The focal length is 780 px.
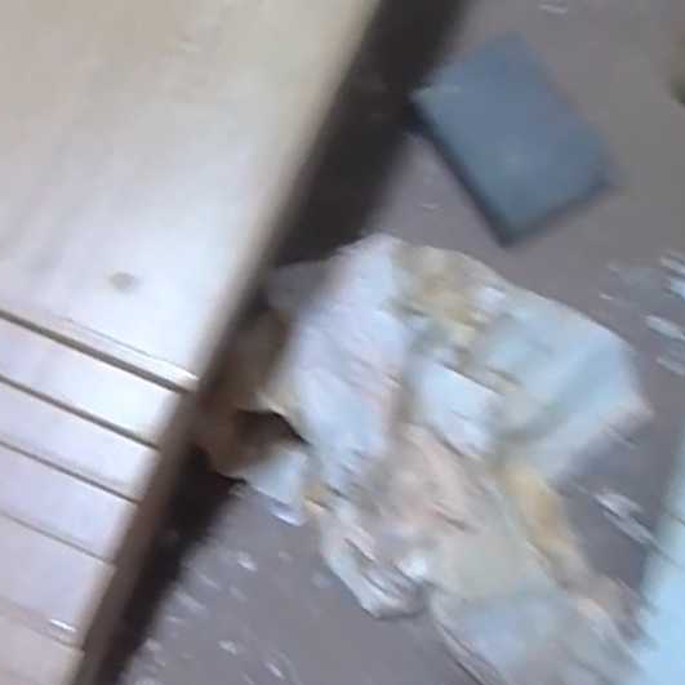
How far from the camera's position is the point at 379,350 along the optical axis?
37.1cm

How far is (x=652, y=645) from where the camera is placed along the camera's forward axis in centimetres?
41.2

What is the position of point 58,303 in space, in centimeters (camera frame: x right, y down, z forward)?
(-9.6, -1.3, 25.5)

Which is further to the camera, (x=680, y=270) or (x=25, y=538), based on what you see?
(x=680, y=270)

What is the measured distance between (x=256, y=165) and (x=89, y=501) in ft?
0.453

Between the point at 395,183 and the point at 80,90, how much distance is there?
0.204 meters

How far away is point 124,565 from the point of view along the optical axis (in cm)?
37.6

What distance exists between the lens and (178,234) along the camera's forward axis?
0.267 meters

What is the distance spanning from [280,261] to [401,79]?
0.479ft

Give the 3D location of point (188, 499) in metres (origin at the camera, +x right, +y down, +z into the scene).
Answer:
(-0.078, 0.079, 0.388)

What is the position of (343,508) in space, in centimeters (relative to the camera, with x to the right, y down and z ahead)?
(0.0, 7.5, 35.8)

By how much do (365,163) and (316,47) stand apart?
154mm

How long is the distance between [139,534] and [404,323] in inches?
6.53

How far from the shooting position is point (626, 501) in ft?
1.322

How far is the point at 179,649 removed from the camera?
0.379 m

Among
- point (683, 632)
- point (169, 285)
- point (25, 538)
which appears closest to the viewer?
point (169, 285)

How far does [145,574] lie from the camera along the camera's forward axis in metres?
0.380

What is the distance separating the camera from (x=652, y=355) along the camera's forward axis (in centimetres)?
42.7

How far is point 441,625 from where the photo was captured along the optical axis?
1.188 feet

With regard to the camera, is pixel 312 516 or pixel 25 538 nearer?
pixel 25 538

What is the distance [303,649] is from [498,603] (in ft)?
0.316

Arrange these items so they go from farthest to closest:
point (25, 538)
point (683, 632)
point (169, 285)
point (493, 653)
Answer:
point (683, 632) → point (493, 653) → point (25, 538) → point (169, 285)
